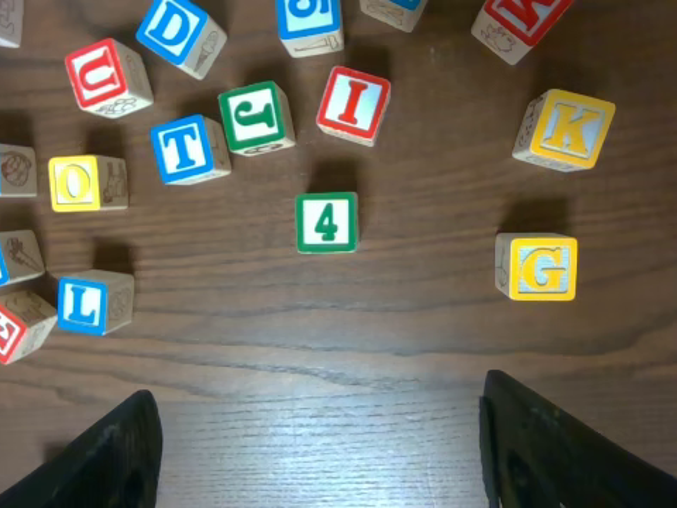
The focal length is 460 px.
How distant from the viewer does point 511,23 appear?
0.212 m

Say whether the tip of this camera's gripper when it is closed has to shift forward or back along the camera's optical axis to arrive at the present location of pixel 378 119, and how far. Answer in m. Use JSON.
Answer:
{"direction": "forward", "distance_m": 0.128}

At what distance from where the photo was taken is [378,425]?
27.3cm

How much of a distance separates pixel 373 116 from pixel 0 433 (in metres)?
0.324

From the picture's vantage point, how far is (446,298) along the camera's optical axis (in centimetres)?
26.0

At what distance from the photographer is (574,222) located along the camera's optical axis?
0.249 metres

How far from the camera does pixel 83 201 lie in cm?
24.1

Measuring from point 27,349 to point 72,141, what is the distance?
0.131 meters

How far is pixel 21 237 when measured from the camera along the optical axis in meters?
0.267

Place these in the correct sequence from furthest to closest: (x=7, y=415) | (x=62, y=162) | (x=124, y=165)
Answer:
(x=7, y=415)
(x=124, y=165)
(x=62, y=162)

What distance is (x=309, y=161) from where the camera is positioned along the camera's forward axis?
0.258 m

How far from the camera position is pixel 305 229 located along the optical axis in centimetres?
23.2

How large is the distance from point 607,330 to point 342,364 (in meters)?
0.145

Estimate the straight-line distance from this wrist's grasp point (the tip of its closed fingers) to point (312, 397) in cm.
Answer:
18.7

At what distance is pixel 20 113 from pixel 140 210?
0.325 feet

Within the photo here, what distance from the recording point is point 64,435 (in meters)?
0.294

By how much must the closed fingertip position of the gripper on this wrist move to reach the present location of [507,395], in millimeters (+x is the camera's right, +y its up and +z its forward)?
(37, 9, -11)

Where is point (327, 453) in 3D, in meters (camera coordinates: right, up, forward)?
(-0.007, -0.121, 0.278)

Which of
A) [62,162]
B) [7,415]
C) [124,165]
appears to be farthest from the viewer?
[7,415]

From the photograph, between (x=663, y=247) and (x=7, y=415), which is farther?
(x=7, y=415)

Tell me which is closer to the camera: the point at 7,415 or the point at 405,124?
the point at 405,124

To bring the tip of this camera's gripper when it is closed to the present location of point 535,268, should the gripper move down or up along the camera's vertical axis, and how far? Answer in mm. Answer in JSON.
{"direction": "up", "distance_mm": 27}

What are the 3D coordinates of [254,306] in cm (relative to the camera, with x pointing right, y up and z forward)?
(-5.1, -3.2, 27.1)

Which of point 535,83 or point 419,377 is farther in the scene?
point 419,377

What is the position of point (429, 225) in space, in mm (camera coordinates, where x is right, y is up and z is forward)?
(49, 16, 256)

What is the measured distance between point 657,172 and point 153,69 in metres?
0.280

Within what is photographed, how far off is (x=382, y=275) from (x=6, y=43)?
0.864 ft
